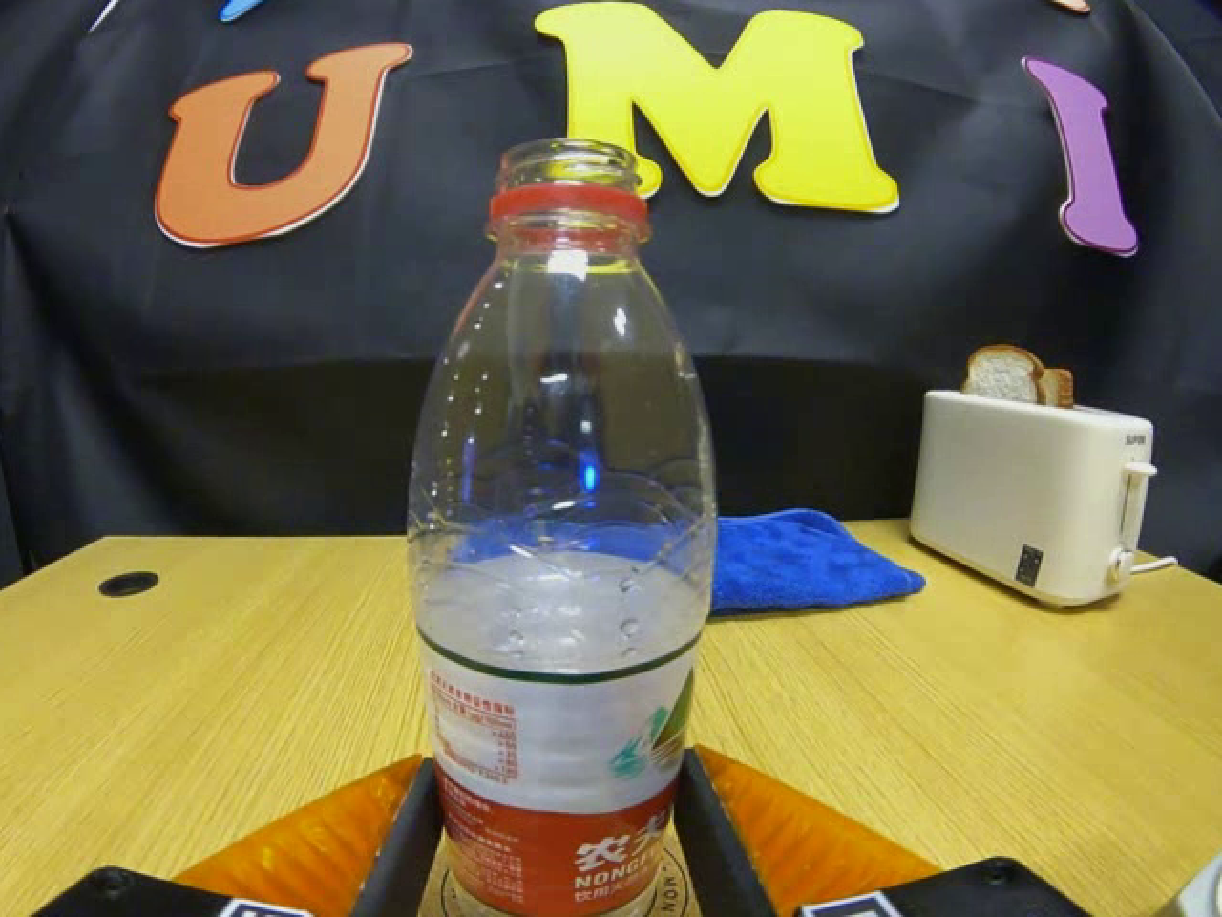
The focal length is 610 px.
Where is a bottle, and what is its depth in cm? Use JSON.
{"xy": [564, 440], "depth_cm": 9.4}
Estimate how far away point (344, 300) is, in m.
0.465
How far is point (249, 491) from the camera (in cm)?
51.3
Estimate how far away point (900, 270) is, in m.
0.434
